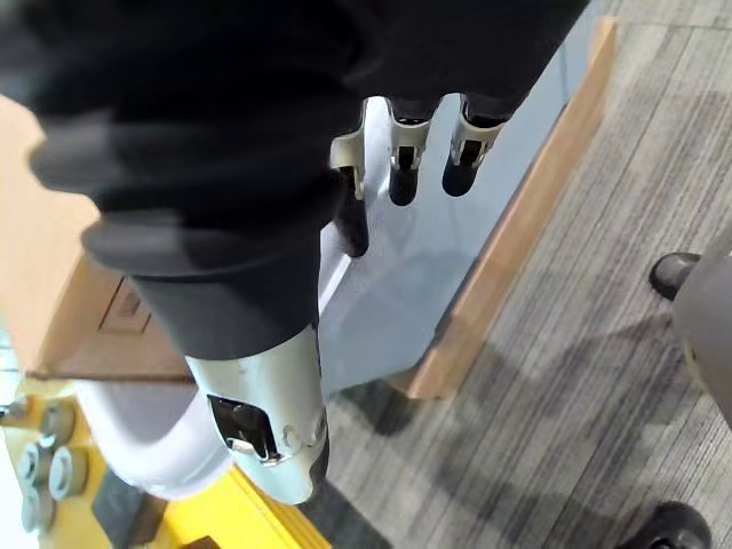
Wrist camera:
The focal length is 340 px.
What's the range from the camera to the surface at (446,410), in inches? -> 22.4 in
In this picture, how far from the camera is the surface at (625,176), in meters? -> 0.518 m
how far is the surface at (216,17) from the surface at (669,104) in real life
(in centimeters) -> 71.3 cm
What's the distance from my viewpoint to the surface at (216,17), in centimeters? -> 3.8 cm
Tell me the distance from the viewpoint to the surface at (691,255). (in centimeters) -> 46.3 cm
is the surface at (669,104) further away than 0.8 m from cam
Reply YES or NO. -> NO
